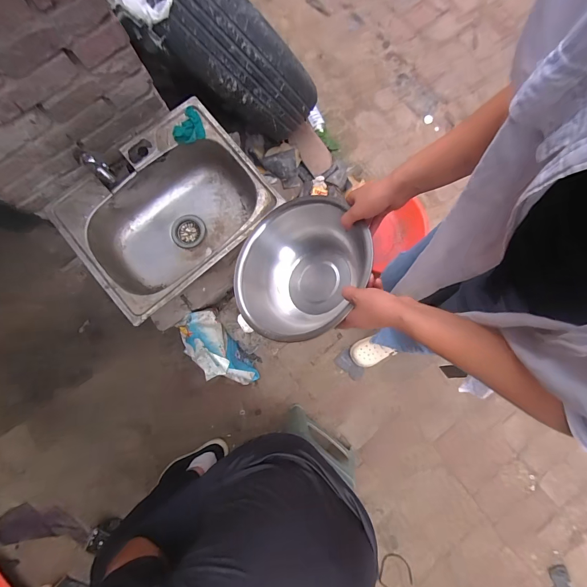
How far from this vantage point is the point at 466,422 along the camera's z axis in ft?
4.29

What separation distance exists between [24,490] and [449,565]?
1.62 meters

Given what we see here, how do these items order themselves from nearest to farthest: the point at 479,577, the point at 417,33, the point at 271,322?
the point at 271,322, the point at 479,577, the point at 417,33

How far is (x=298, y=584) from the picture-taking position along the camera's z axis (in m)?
0.57

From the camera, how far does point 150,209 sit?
1.04 m

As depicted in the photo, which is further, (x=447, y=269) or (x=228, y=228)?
(x=228, y=228)

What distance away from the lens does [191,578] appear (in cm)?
53.6

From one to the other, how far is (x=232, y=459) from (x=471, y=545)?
105.9 cm

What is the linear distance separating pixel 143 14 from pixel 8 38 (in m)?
0.35

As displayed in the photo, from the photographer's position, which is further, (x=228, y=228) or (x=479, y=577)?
(x=479, y=577)

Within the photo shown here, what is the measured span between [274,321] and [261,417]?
84.6cm

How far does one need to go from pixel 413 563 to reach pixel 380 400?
1.946 feet

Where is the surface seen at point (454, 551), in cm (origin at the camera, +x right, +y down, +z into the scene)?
(60.0, 96.1, 123.6)

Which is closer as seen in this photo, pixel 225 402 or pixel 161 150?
pixel 161 150

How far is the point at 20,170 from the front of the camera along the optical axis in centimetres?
80.0

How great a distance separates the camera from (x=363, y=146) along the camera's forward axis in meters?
1.46

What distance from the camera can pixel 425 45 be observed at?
4.853 feet

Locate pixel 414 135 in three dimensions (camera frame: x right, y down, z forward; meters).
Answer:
(0.530, -0.696, 1.459)

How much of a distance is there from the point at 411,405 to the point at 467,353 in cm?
104.1

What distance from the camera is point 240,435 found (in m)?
1.27

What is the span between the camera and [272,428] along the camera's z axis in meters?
1.29

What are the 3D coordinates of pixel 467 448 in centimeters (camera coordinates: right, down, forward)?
(68.2, 60.8, 130.4)

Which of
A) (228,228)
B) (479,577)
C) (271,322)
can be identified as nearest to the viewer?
(271,322)
